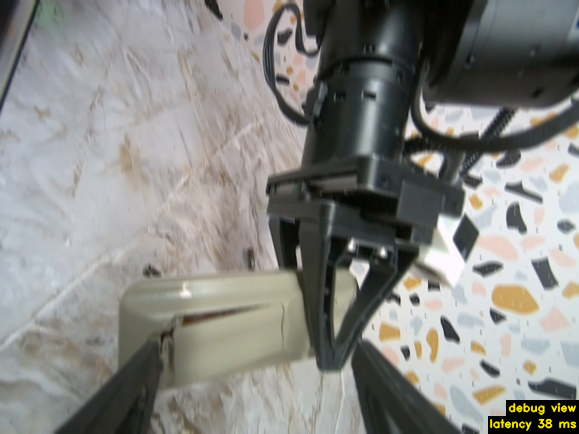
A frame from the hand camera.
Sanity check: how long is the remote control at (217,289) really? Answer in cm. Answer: About 8.9 cm
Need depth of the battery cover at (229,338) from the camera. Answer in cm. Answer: About 11.2 cm
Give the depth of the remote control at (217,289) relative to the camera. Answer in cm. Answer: About 11.2 cm
